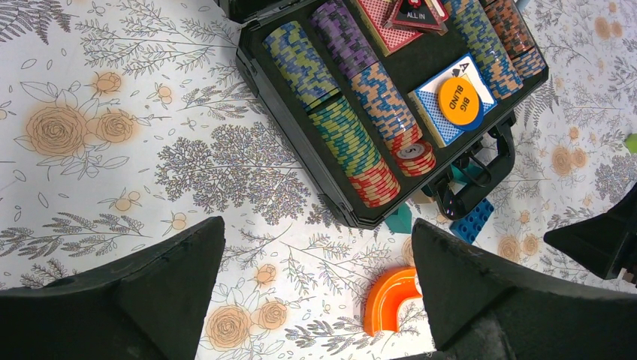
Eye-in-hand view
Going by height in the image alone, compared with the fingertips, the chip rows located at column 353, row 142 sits higher.
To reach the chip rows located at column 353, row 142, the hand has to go right.
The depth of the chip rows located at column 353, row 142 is 27.9 centimeters.
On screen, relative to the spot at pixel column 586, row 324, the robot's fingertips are higher.
